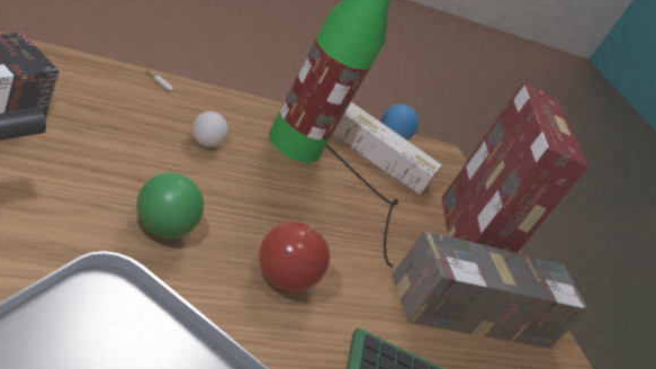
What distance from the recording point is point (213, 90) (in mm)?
1055

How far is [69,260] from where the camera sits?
2.320 ft

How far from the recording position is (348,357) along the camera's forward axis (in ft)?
2.533

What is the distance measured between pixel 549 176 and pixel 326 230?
0.870 feet

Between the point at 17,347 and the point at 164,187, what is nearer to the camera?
the point at 17,347

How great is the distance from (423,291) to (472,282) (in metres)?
0.053

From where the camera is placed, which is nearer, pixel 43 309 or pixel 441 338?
pixel 43 309

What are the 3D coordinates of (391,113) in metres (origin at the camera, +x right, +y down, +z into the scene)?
(0.092, -0.105, 1.148)

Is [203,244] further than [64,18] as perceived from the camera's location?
No

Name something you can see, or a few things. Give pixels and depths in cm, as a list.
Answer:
- ball (209, 129): 91.7 cm
- box (386, 149): 108.4 cm

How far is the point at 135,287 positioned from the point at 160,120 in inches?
11.35

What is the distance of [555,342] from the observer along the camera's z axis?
3.081 ft

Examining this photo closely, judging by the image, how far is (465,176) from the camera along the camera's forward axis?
41.86 inches

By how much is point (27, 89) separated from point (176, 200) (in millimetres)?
194

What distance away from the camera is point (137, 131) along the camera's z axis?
908 millimetres

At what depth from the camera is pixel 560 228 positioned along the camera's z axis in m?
2.759

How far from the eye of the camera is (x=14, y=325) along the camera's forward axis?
62.3 cm

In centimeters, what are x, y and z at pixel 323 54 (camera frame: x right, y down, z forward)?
(-0.5, -15.6, 93.9)
